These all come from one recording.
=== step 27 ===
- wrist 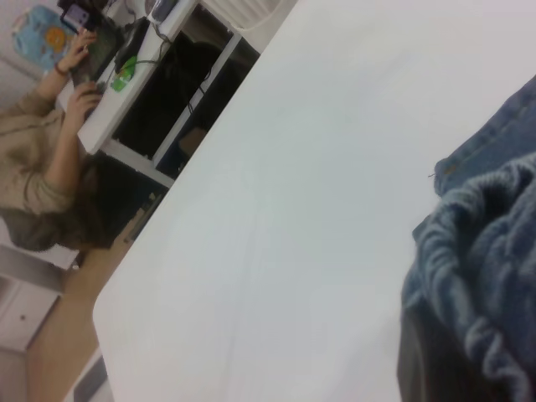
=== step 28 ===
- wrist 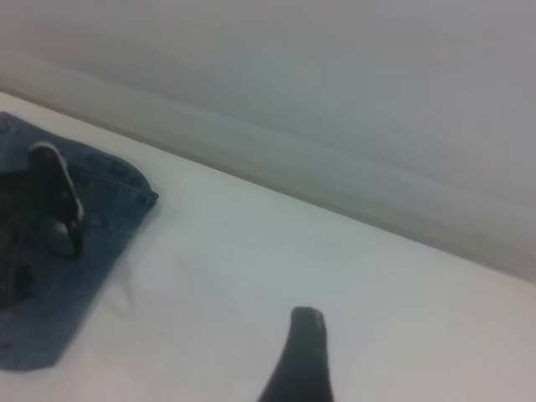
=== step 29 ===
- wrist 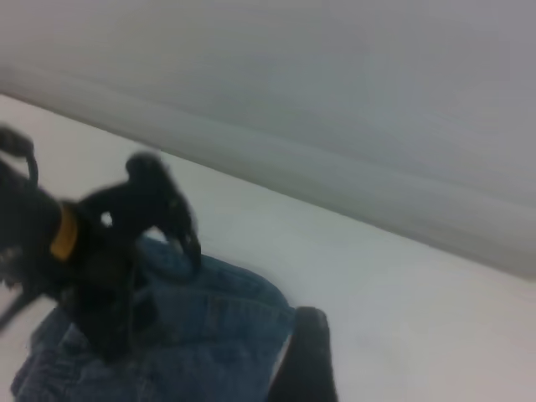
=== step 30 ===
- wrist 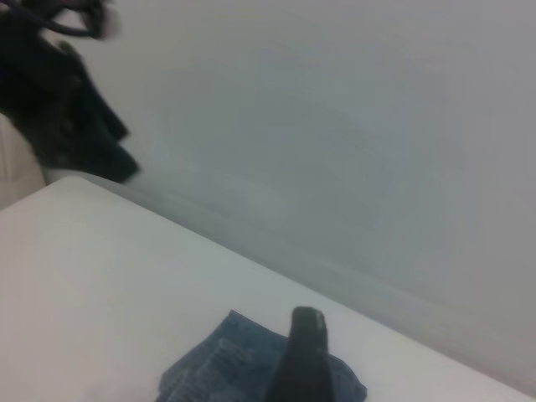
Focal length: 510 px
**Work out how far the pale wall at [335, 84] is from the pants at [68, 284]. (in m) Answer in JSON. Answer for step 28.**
{"value_m": 0.39}

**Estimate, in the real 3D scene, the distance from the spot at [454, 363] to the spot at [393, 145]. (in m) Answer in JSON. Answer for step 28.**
{"value_m": 0.27}

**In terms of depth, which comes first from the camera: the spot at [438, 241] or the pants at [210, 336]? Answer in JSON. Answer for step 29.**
{"value": "pants at [210, 336]"}

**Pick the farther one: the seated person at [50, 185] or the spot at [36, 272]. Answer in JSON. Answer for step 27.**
{"value": "spot at [36, 272]"}

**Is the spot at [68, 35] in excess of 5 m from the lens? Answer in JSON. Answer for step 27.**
{"value": false}

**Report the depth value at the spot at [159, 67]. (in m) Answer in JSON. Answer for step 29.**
{"value_m": 0.72}

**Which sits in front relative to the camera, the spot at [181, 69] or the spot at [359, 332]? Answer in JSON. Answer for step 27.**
{"value": "spot at [359, 332]"}

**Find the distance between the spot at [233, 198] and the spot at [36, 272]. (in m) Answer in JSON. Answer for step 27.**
{"value_m": 2.63}

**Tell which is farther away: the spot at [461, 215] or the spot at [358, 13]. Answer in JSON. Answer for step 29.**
{"value": "spot at [461, 215]"}

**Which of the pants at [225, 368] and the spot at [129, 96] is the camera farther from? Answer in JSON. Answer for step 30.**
{"value": "spot at [129, 96]"}

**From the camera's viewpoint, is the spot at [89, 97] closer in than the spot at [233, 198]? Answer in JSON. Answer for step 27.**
{"value": false}

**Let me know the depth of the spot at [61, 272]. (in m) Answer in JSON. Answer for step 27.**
{"value_m": 3.02}

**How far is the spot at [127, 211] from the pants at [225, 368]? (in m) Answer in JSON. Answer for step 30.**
{"value_m": 0.46}

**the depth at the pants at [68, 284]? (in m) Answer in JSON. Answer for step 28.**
{"value_m": 0.59}

